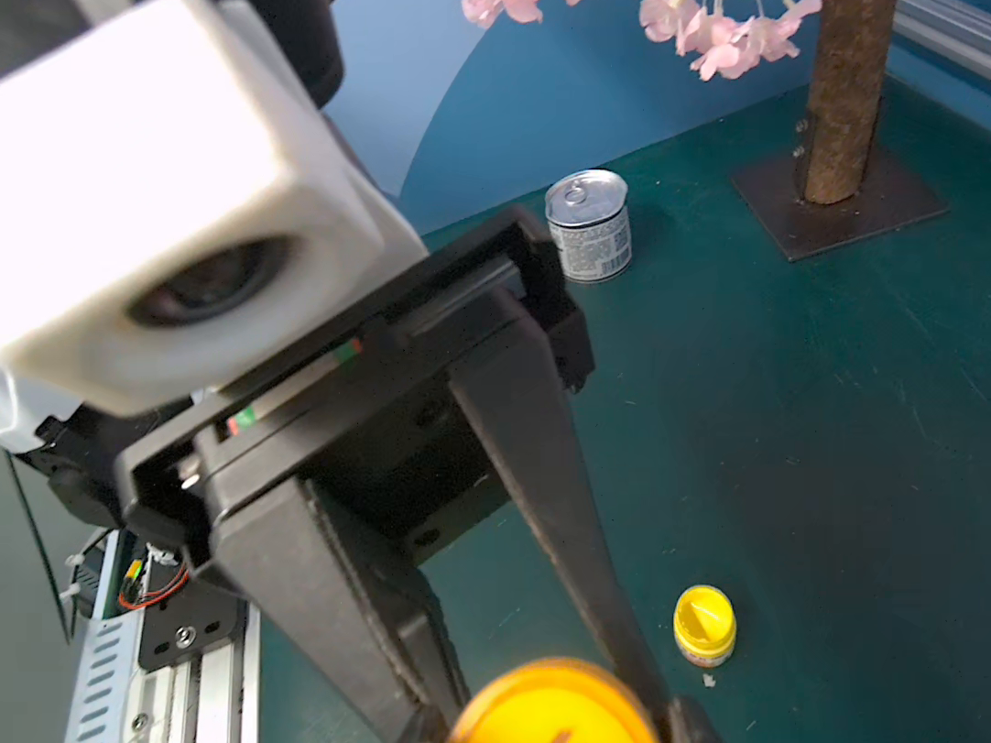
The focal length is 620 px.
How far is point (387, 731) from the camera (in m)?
0.12
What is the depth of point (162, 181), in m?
0.05
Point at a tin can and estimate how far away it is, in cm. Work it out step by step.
Location: (585, 202)
Endpoints: (584, 171), (592, 281)
Size in the image = √((592 - 584)² + (281 - 171)²) = 110 px
True size ≈ 9.9 cm
Distance from the camera = focal length × true size / size in the image = 620 × 9.9 / 110 = 55.8 cm
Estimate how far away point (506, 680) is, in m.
0.09
